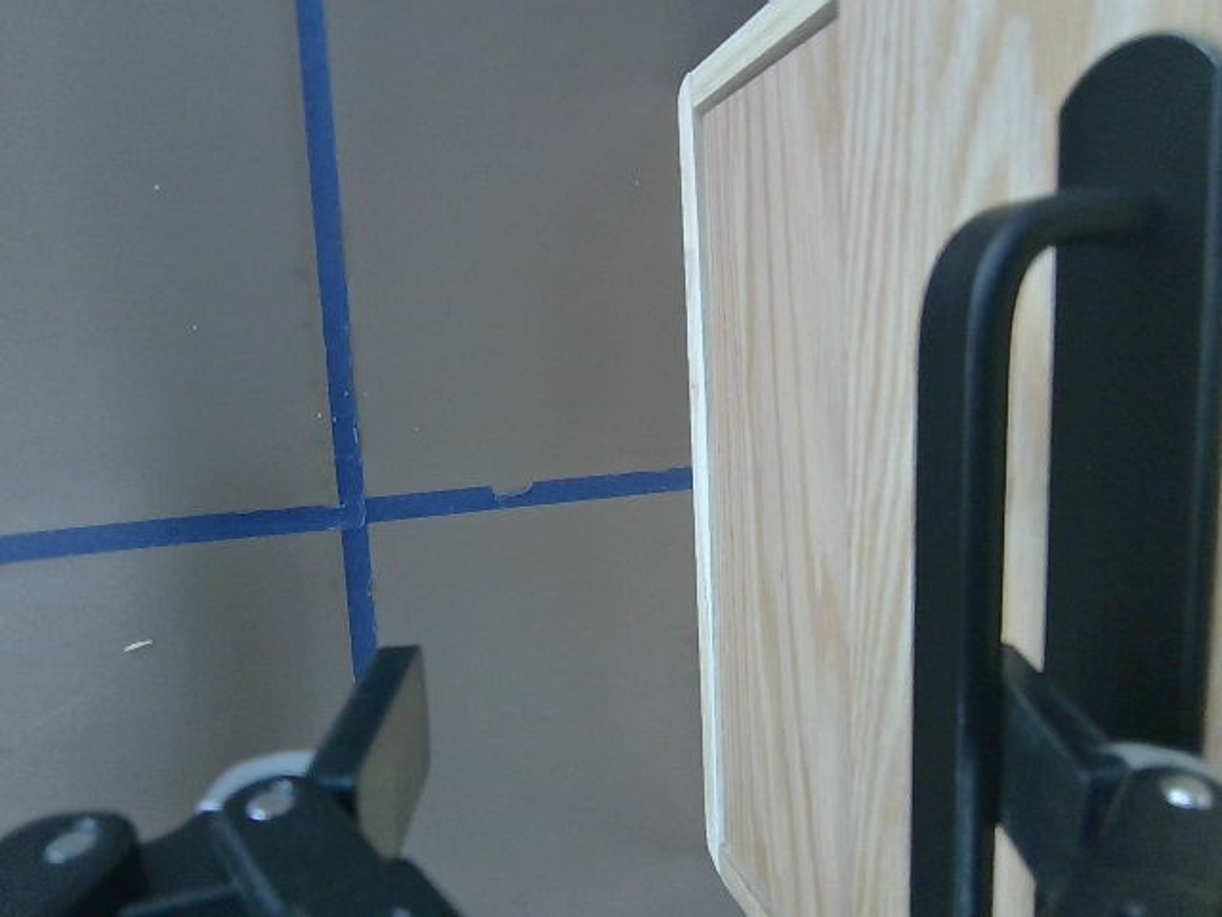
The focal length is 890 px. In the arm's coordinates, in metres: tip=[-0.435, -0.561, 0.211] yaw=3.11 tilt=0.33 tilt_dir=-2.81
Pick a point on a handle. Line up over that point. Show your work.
Handle: at (963, 575)
Going straight down, the gripper lands at: (511, 513)
Error right in the image ≈ 0.027 m
Error up in the image ≈ 0.024 m (measured in the arm's xy plane; from this camera angle, the point appears below the landing spot)
Image right, in the arm's axes = (cos(yaw), sin(yaw)) = (cos(3.11), sin(3.11)) = (-1.000, 0.032)
Image up, in the arm's axes = (-sin(yaw), cos(yaw)) = (-0.032, -1.000)
Move = error right * image right + error up * image up = 0.027 * (-1.000, 0.032) + 0.024 * (-0.032, -1.000) = (-0.028, -0.023) m
New position = tip + move = (-0.435, -0.561) + (-0.028, -0.023) = (-0.463, -0.584) m
Distance to move = sqrt((-0.028)^2 + (-0.023)^2) = 0.036 m
Already lined up (within 0.02 m)? 0.036 >= 0.02, so no
